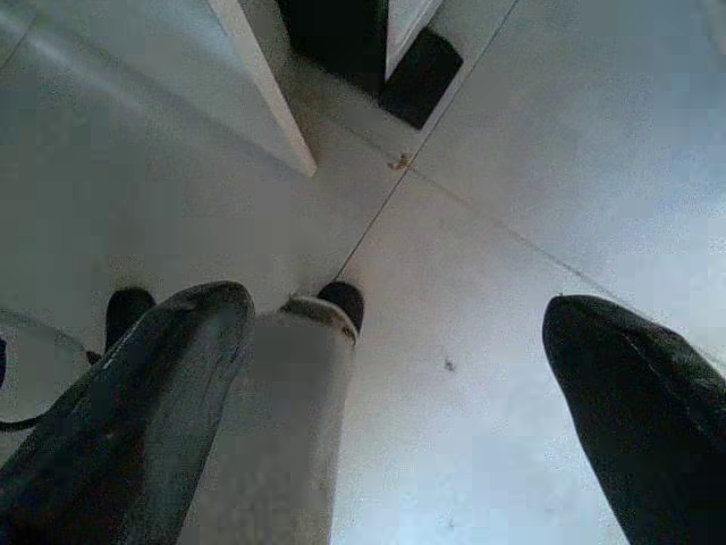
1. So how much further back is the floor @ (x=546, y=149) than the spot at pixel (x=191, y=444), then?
About 53.7 centimeters.
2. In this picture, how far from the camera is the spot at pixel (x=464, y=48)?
About 61.6 centimeters.
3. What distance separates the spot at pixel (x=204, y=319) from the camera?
About 7.8 centimeters.
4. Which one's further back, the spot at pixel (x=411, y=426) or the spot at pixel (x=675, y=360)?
The spot at pixel (x=411, y=426).
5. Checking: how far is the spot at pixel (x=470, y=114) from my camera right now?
About 61.6 centimeters.
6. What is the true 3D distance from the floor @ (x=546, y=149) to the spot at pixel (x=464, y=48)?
About 17.5 centimeters.
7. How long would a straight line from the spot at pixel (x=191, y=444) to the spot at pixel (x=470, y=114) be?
About 61.6 centimeters.
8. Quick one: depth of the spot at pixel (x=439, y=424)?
About 60.5 centimeters.
